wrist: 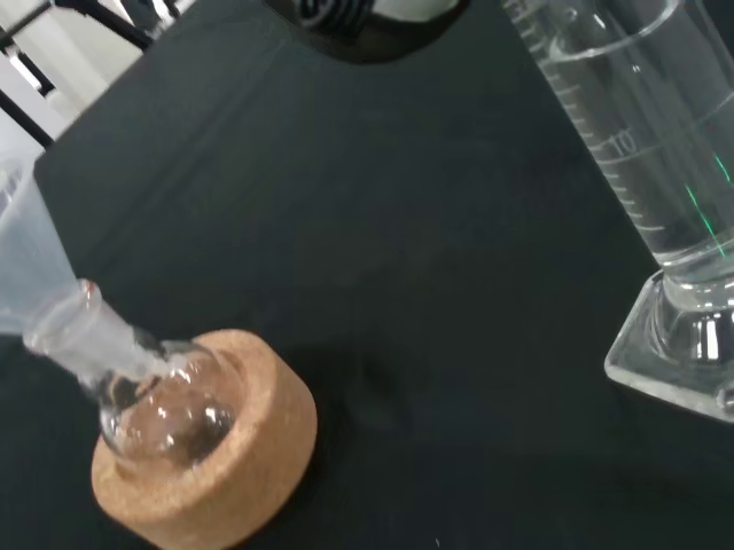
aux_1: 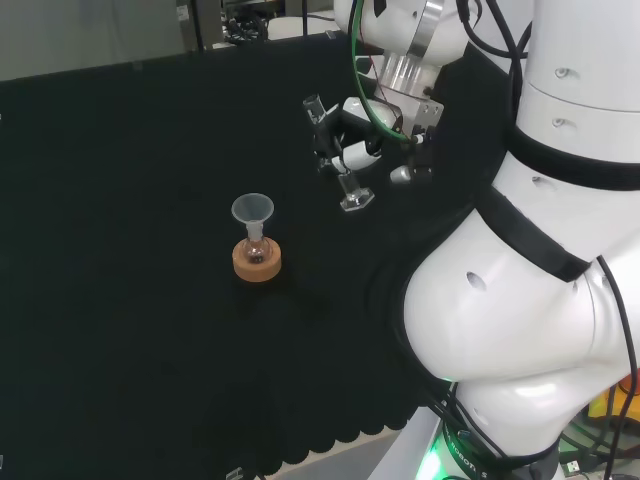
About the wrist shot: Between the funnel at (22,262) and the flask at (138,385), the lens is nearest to the funnel.
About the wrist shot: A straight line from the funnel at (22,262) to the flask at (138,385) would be 60 millimetres long.
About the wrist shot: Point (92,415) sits 338 millimetres from the camera.
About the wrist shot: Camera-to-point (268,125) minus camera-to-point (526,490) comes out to 261 millimetres.
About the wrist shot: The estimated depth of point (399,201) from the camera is 338 millimetres.
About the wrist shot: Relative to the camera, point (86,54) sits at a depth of 2785 millimetres.
